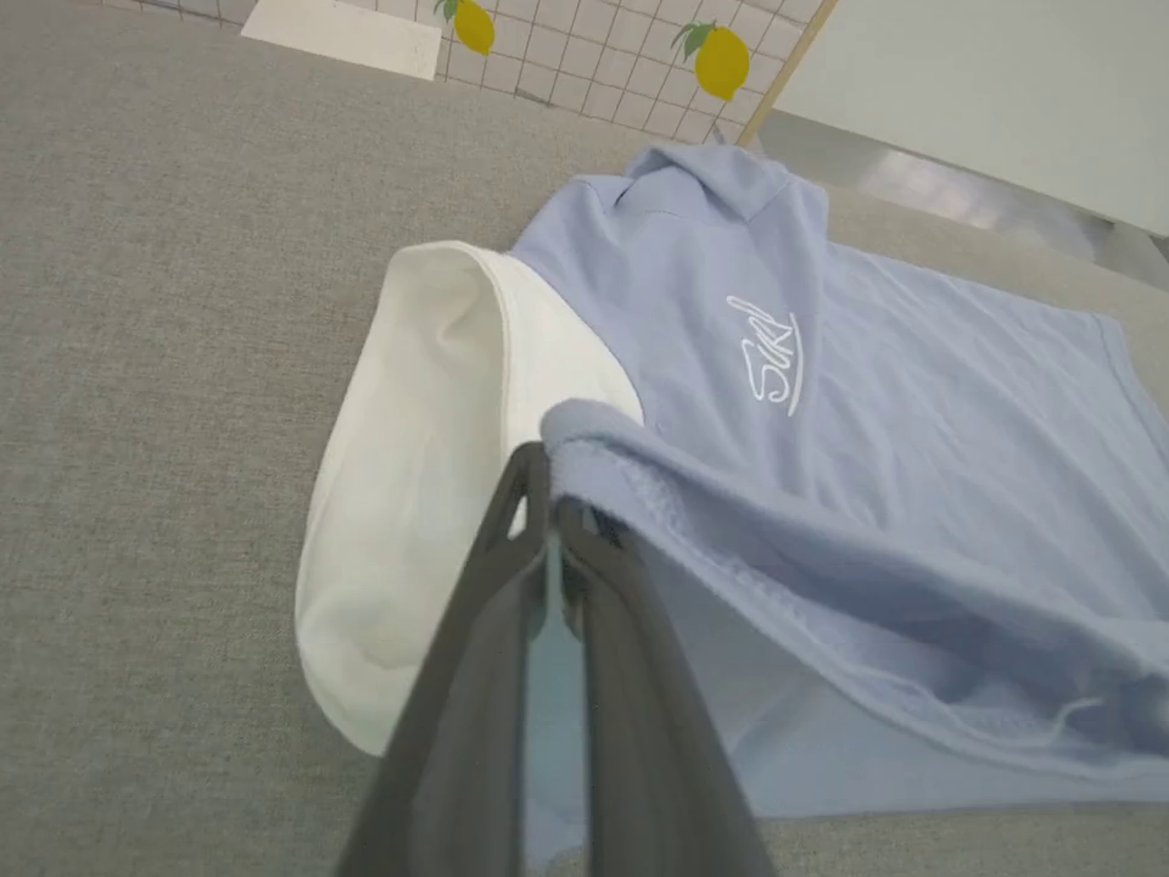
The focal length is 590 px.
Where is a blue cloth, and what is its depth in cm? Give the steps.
Location: (904, 489)
Opposite edges: (676, 147), (1078, 801)
Apparent size = √((1078 - 676)² + (801 - 147)²) = 768 px
Real size ≈ 34.2 cm
Depth = focal length · real size / apparent size = 590 · 34.2 / 768 = 26.3 cm
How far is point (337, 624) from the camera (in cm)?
16.7
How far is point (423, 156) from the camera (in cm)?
30.5
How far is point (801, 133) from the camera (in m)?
1.101
